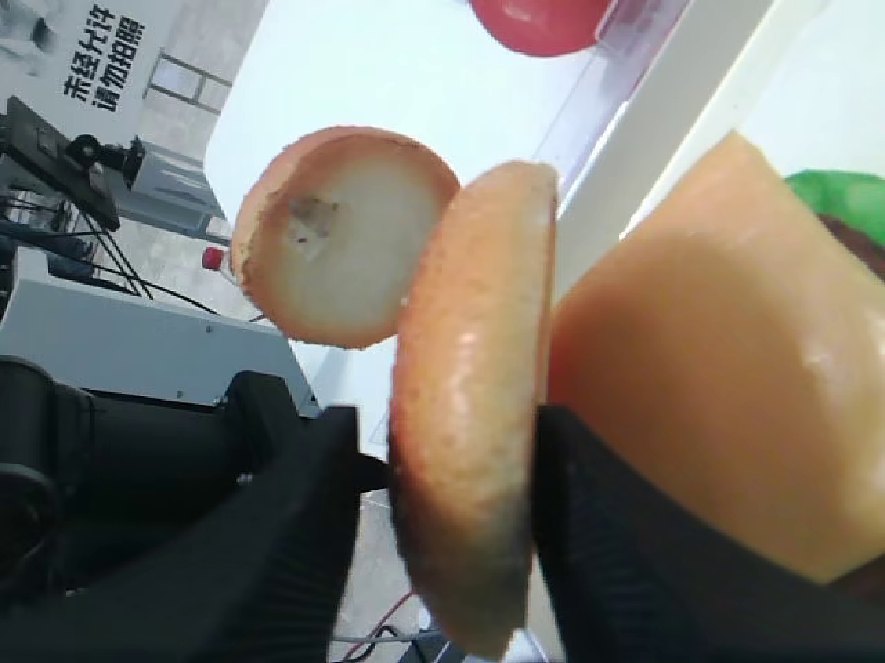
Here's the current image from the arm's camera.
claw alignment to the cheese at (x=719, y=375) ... 0.059 m to the right, 0.003 m up
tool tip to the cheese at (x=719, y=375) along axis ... 0.024 m
